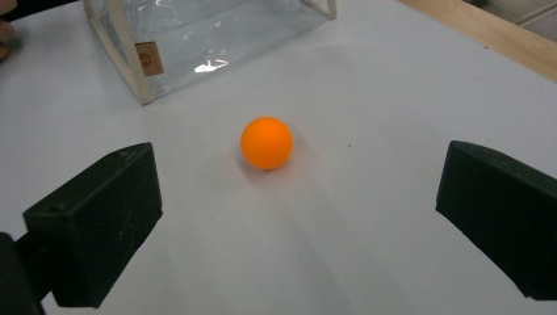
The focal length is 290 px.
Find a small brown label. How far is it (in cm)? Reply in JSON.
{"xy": [147, 59], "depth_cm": 25.7}
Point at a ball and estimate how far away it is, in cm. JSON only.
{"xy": [266, 142], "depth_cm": 20.9}
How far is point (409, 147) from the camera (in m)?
0.236
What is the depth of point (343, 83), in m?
0.285
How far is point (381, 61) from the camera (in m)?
0.301
